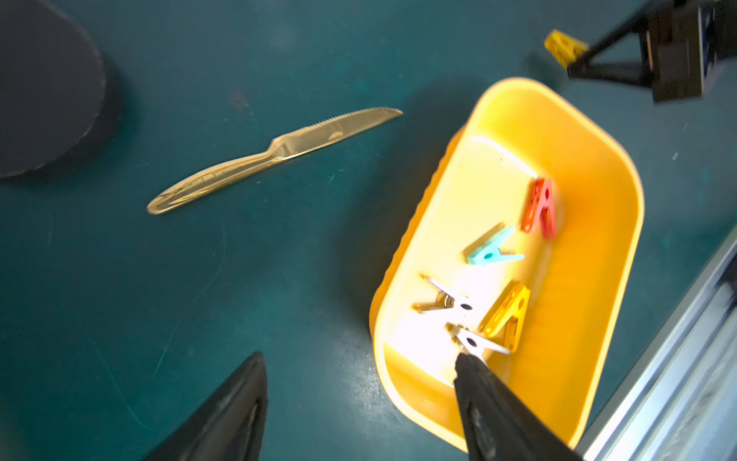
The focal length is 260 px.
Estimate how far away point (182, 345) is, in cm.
18.7
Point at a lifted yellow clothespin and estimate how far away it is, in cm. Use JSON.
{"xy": [562, 48], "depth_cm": 26.8}
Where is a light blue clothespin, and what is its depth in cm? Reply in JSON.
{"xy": [490, 251], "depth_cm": 23.3}
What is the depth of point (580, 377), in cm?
19.3
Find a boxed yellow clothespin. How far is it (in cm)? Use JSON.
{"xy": [508, 315], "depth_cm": 23.4}
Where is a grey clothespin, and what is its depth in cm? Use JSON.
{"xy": [475, 344], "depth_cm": 22.9}
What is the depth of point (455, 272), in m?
0.235
